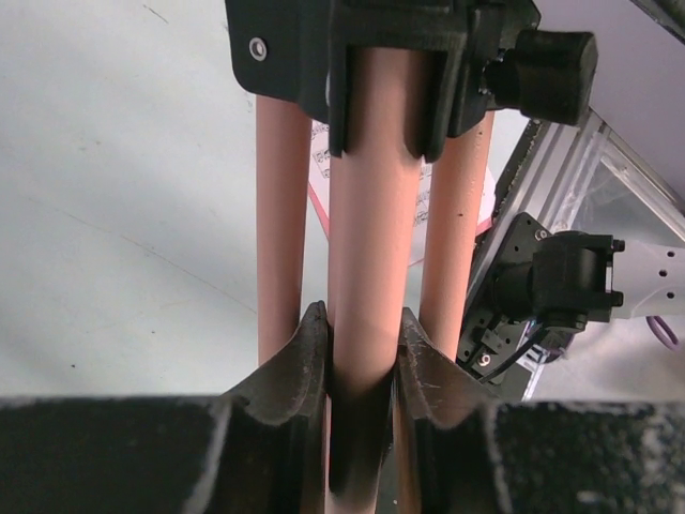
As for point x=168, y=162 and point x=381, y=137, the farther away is point x=168, y=162.
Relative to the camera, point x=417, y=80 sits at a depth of eight centimetres.
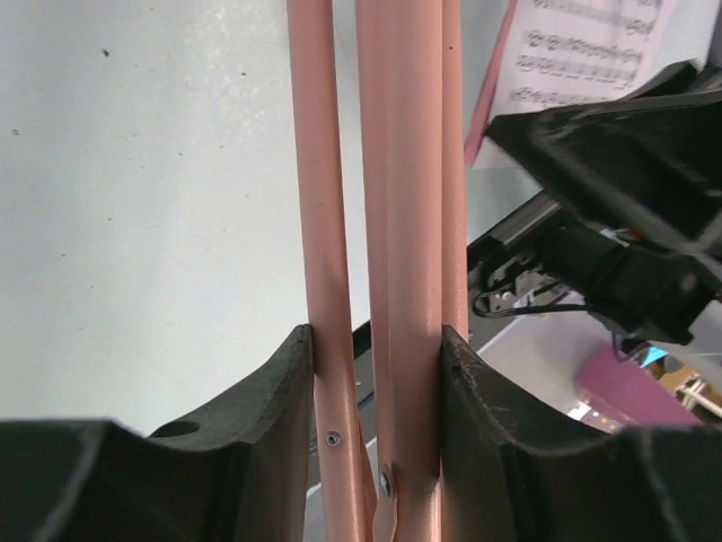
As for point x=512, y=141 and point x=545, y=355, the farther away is point x=545, y=355.
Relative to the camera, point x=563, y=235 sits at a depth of forty-seven centimetres.
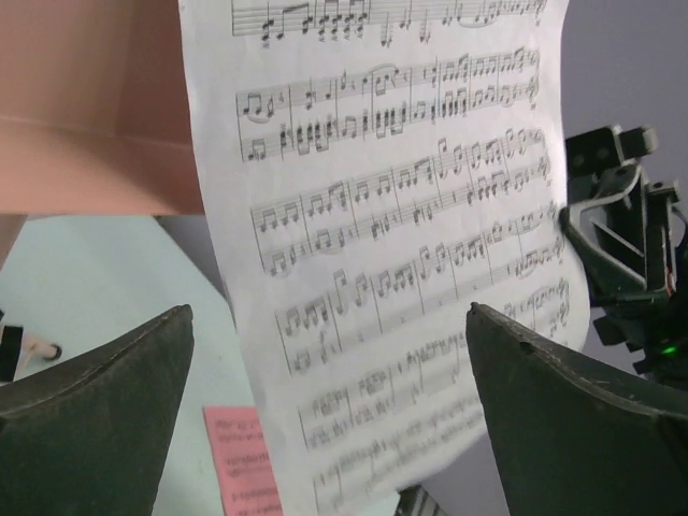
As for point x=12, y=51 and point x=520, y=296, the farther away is point x=520, y=296.
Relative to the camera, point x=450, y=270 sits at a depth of twenty-two centimetres.
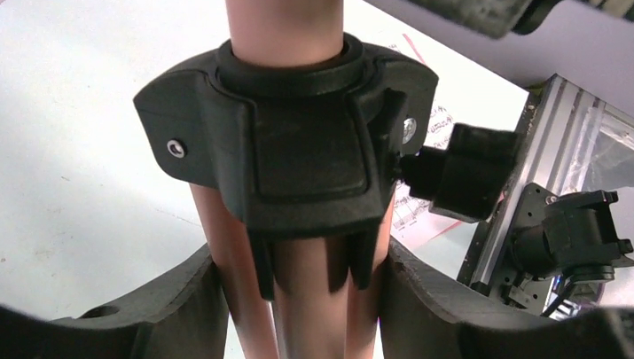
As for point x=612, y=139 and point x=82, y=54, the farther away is point x=612, y=139.
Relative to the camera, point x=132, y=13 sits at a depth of fifty-four centimetres.
